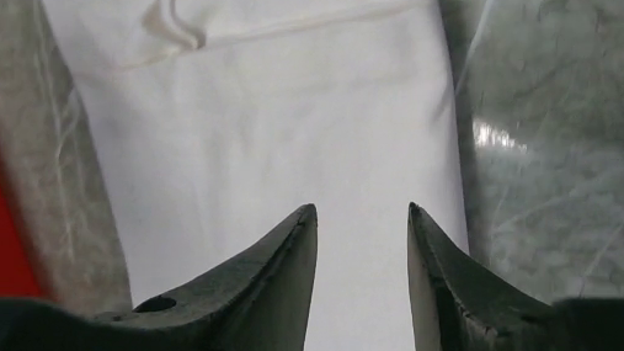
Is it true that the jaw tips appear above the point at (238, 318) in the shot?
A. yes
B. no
A
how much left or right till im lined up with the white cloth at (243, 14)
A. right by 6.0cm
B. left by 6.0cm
B
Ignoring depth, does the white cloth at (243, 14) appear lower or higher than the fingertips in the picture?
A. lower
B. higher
B
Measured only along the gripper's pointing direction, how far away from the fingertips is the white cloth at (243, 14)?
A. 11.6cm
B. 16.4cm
A
